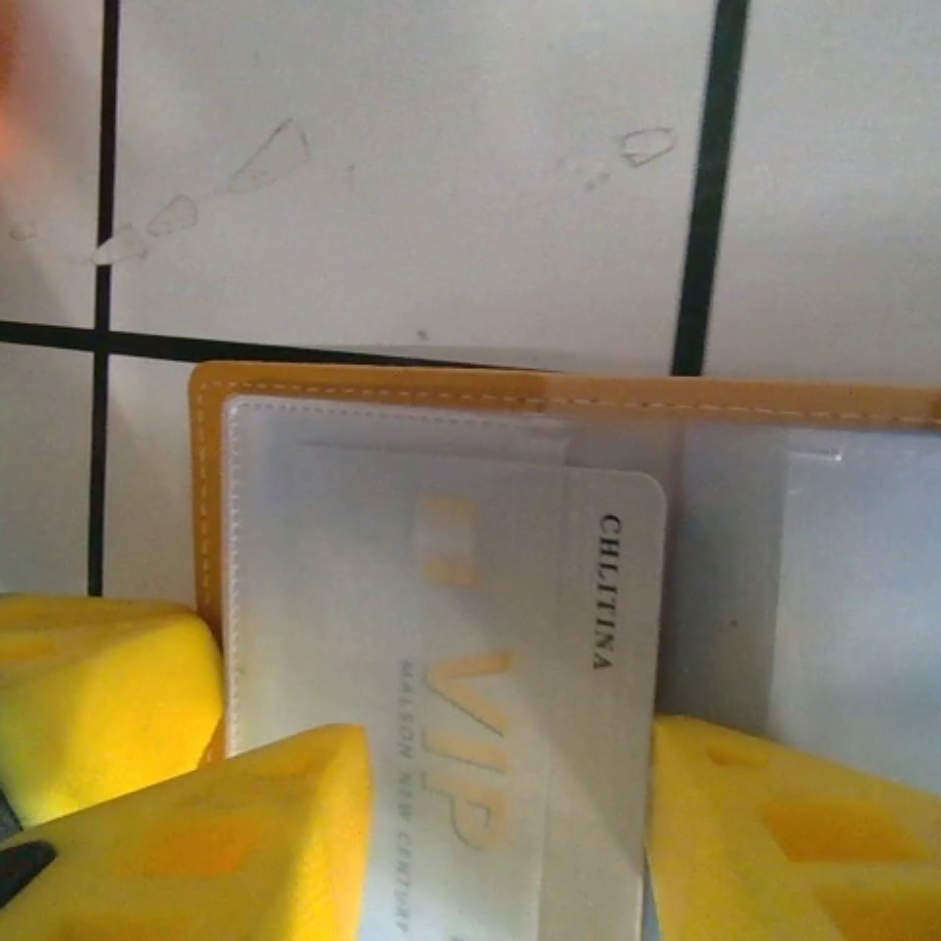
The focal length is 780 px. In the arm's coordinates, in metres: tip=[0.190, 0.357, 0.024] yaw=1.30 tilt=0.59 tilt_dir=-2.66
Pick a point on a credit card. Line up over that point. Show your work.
Credit card: at (526, 589)
Where the gripper would land: (513, 754)
Error right in the picture ≈ 0.003 m
Error up in the picture ≈ 0.020 m
Picture right, in the arm's axes = (cos(yaw), sin(yaw)) = (cos(1.30), sin(1.30)) = (0.267, 0.964)
Picture up, in the arm's axes = (-sin(yaw), cos(yaw)) = (-0.964, 0.267)
Move = error right * picture right + error up * picture up = 0.003 * (0.267, 0.964) + 0.020 * (-0.964, 0.267) = (-0.018, 0.008) m
New position = tip + move = (0.190, 0.357) + (-0.018, 0.008) = (0.172, 0.365) m
Length of the move = sqrt((-0.018)^2 + 0.008^2) = 0.01970 m
Lined up before the move (within 0.02 m)? 0.01970 < 0.02, so yes
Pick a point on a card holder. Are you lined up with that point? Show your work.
Card holder: at (369, 385)
Where the gripper would land: (513, 754)
Error right in the picture ≈ -0.021 m
Error up in the picture ≈ 0.047 m
Picture right, in the arm's axes = (cos(yaw), sin(yaw)) = (cos(1.30), sin(1.30)) = (0.267, 0.964)
Picture up, in the arm's axes = (-sin(yaw), cos(yaw)) = (-0.964, 0.267)
Move = error right * picture right + error up * picture up = -0.021 * (0.267, 0.964) + 0.047 * (-0.964, 0.267) = (-0.051, -0.008) m
New position = tip + move = (0.190, 0.357) + (-0.051, -0.008) = (0.139, 0.349) m
Length of the move = sqrt((-0.051)^2 + (-0.008)^2) = 0.052 m
Lined up (within 0.02 m)? 0.052 >= 0.02, so no
